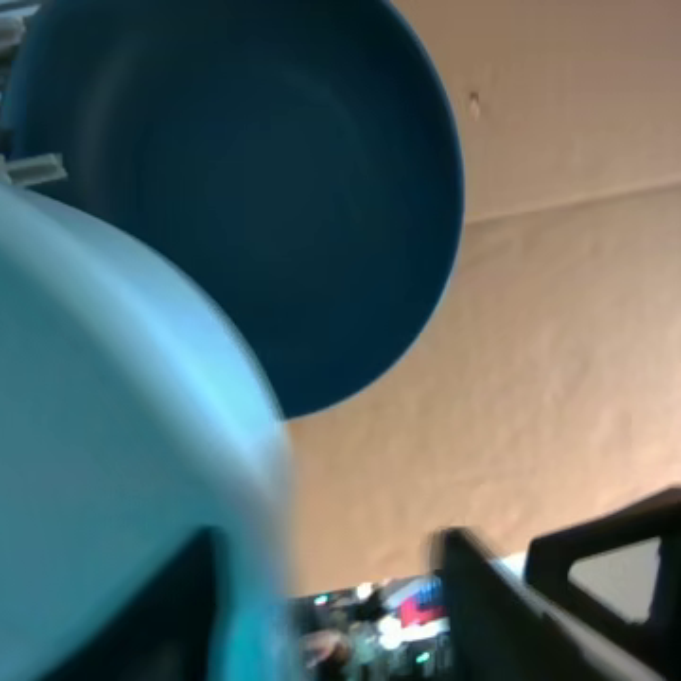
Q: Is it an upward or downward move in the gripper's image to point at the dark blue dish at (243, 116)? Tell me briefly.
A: In the picture, up.
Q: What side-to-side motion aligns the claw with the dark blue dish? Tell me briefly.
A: I'd say 40 mm left.
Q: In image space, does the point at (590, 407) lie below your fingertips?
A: No.
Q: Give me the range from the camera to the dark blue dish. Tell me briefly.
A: Maybe 275 mm.
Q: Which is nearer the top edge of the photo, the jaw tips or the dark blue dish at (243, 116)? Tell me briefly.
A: The dark blue dish at (243, 116) is nearer the top of the photo than the jaw tips.
